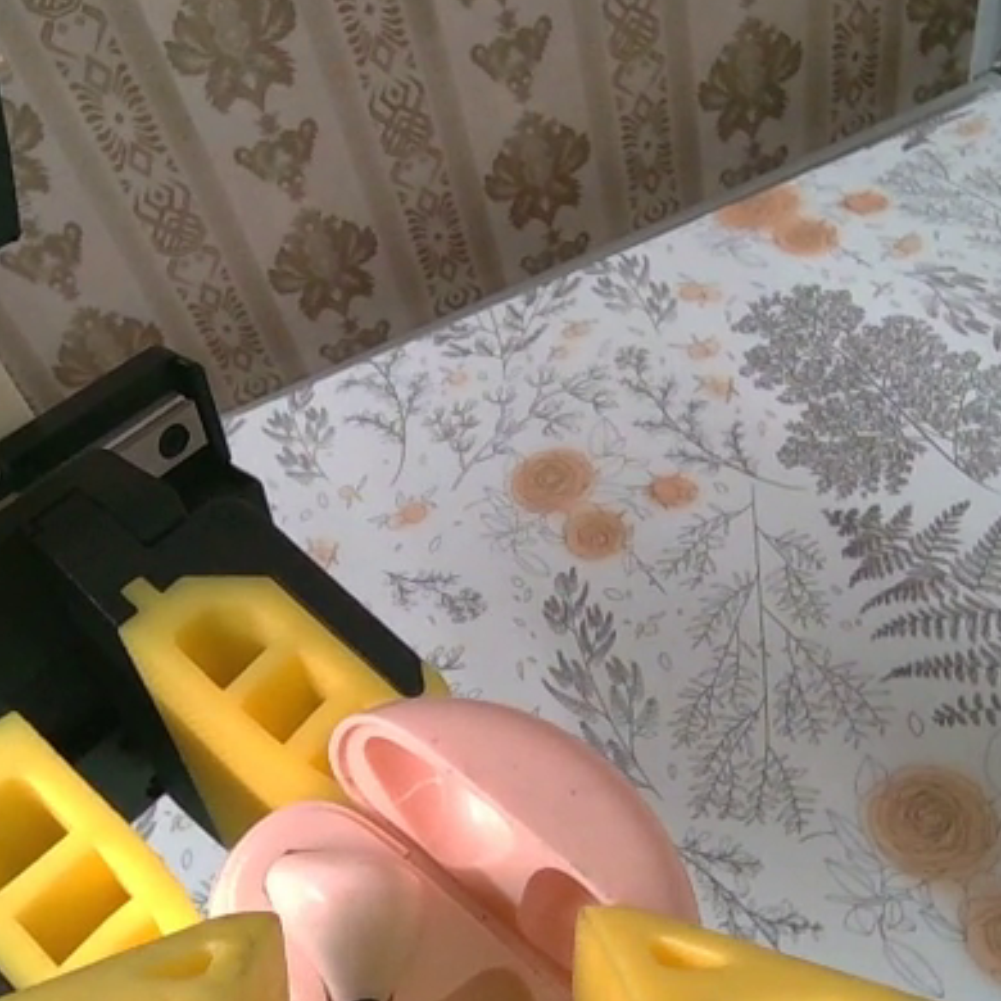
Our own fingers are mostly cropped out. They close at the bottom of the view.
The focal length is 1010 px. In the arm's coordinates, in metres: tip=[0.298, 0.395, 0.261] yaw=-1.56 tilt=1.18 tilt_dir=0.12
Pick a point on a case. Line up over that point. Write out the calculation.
Case: pixel (450, 986)
Spot straight below the gripper: (460, 998)
Offset right in the picture: about -0.001 m
Offset up in the picture: about 0.001 m
Picture right, in the arm's axes = (cos(yaw), sin(yaw)) = (cos(-1.56), sin(-1.56)) = (0.011, -1.000)
Picture up, in the arm's axes = (-sin(yaw), cos(yaw)) = (1.000, 0.011)
Move = offset right * picture right + offset up * picture up = -0.001 * (0.011, -1.000) + 0.001 * (1.000, 0.011) = (0.001, 0.001) m
Goal = tip + move = (0.298, 0.395) + (0.001, 0.001) = (0.299, 0.396) m
Distance to move = sqrt(0.001^2 + 0.001^2) = 0.001 m
Lined up to begin with (within 0.02 m)? 0.001 < 0.02, so yes
